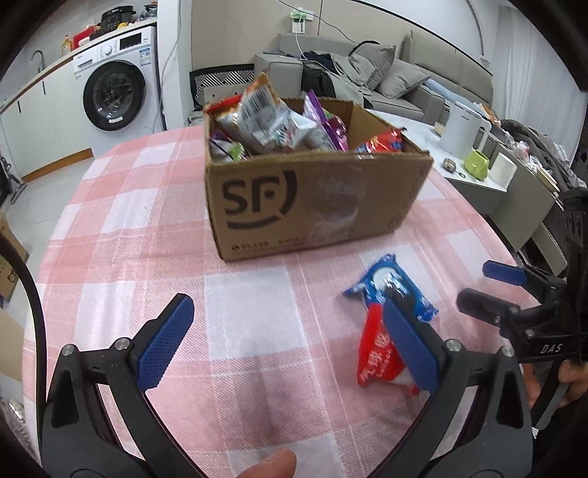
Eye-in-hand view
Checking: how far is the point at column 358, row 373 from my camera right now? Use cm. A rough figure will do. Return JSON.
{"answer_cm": 16}
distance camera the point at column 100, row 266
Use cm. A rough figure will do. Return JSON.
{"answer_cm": 23}
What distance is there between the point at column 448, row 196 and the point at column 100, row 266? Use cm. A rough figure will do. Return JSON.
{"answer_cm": 65}
